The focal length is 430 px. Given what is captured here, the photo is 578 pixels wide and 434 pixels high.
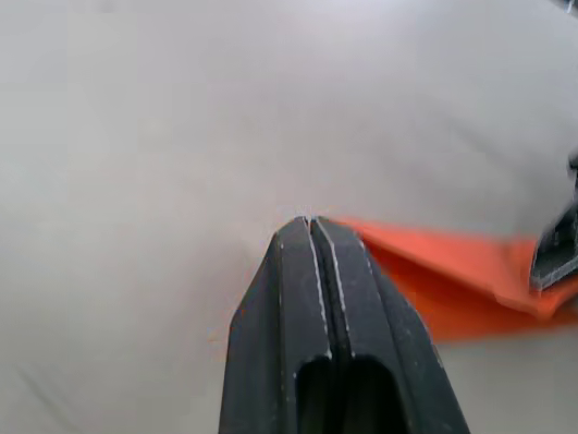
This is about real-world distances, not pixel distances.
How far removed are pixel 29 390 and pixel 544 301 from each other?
153 mm

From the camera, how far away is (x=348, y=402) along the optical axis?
62 mm

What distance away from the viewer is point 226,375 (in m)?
0.06

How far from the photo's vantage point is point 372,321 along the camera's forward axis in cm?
6.3

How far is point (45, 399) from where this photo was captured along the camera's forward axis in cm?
9.6

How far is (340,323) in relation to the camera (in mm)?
62

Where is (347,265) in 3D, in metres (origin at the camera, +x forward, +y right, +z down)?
(0.071, 0.010, 0.008)

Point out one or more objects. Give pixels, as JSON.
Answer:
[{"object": "paper", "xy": [451, 272]}]

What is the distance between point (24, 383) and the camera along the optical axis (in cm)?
9.8

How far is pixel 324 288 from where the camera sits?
0.223 ft

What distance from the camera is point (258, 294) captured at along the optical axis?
0.227 feet

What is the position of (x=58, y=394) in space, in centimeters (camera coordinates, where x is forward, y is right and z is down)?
(9.7, -5.3, 4.0)
